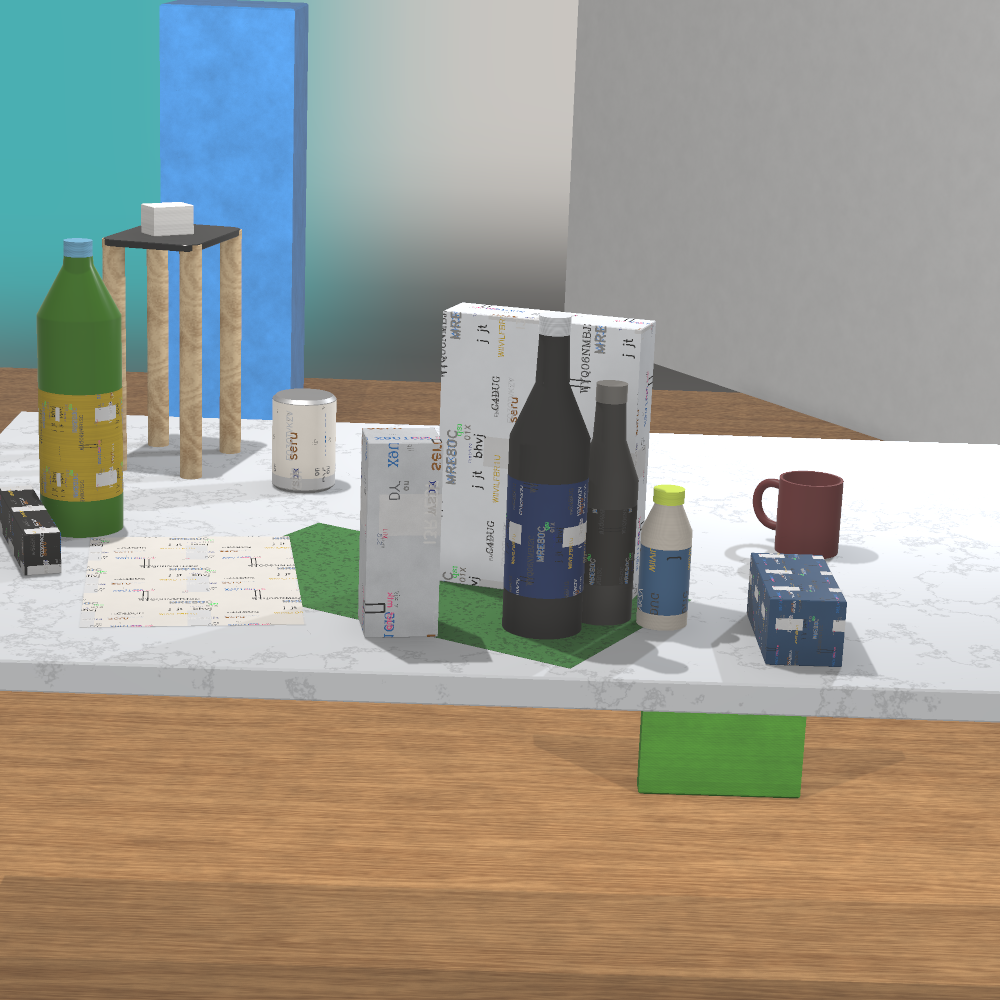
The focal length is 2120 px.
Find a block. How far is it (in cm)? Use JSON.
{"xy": [167, 219], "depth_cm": 248.0}
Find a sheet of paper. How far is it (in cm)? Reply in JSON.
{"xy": [191, 582], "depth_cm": 211.1}
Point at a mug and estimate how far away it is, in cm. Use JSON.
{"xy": [804, 512], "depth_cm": 225.9}
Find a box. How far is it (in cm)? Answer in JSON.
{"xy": [796, 610], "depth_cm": 192.4}
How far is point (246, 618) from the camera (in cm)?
200.9
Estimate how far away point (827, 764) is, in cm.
370.2
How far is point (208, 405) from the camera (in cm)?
442.1
